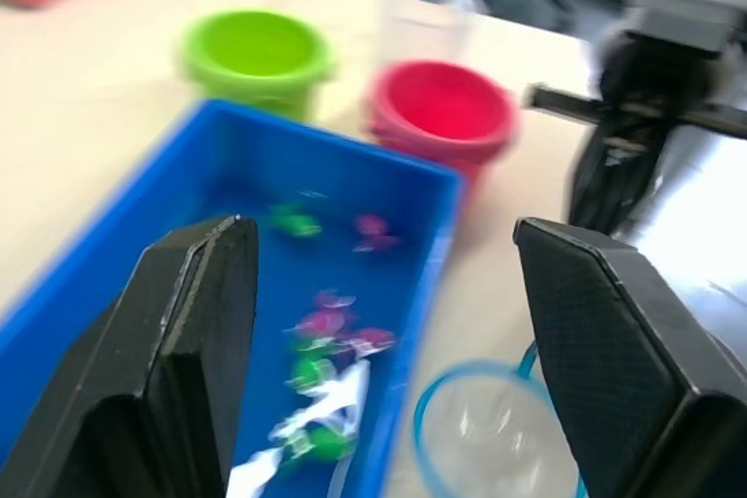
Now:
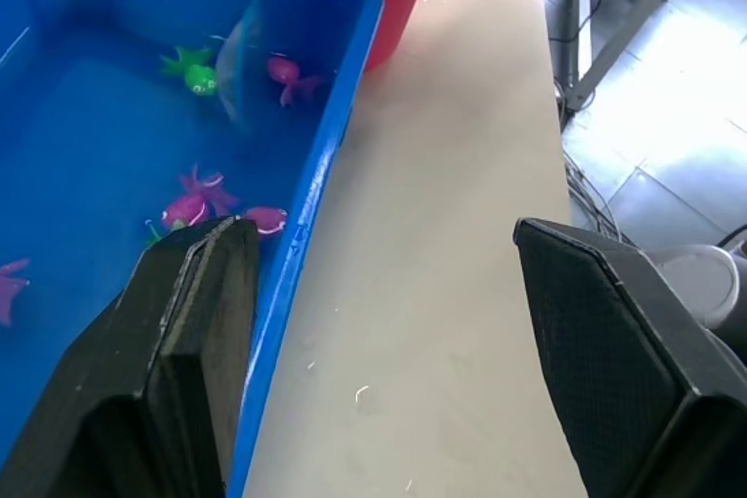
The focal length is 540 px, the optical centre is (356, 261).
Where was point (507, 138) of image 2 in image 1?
hidden
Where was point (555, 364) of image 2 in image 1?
on the gripper
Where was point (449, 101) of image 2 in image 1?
hidden
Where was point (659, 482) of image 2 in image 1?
on the gripper
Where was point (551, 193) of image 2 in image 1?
hidden
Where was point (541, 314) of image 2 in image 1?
on the gripper
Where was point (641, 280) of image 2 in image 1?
on the gripper
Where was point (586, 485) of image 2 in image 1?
on the gripper
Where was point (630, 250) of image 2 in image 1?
on the gripper
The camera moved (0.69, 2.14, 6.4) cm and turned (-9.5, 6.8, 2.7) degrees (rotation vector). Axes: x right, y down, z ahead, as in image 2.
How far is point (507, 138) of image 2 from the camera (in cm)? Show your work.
In image 1: hidden, so can't triangulate
Depth ≈ 38.5 cm
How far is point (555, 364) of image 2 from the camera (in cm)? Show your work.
In image 1: it moves with the camera, so can't triangulate
Depth ≈ 8.1 cm
